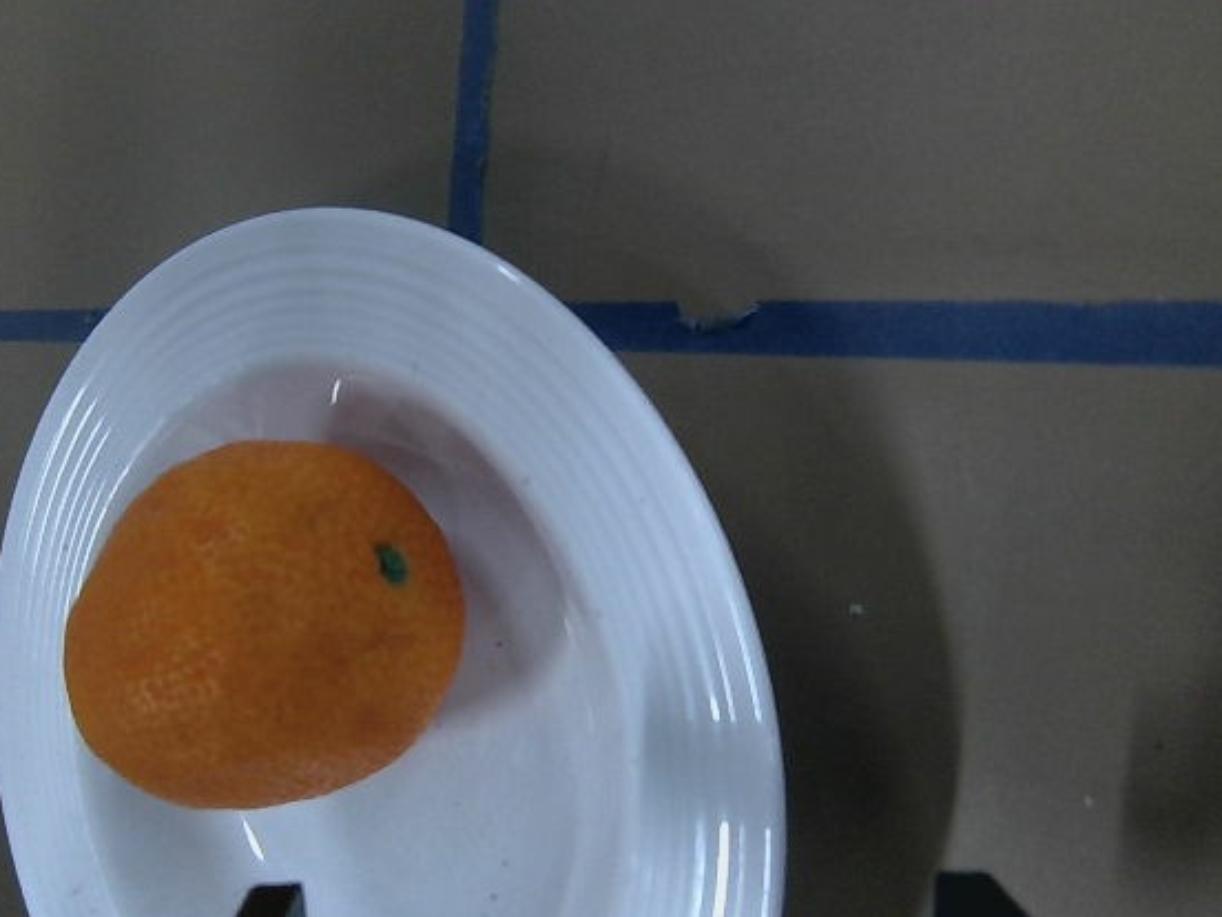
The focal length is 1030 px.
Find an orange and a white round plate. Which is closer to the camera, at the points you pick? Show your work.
Orange: pixel (264, 627), depth ≈ 17.4 cm
White round plate: pixel (556, 884), depth ≈ 20.5 cm
Compare the depths: 17.4 < 20.5
Closer: orange
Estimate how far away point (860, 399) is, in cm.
18.1
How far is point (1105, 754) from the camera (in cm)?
16.2
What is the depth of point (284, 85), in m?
0.258
